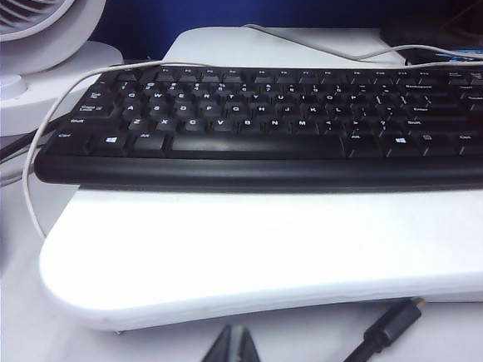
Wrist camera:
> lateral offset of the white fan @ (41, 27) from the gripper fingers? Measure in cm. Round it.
22 to the left
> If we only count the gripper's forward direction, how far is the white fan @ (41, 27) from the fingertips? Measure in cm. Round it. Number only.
33
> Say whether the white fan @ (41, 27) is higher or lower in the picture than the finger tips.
higher
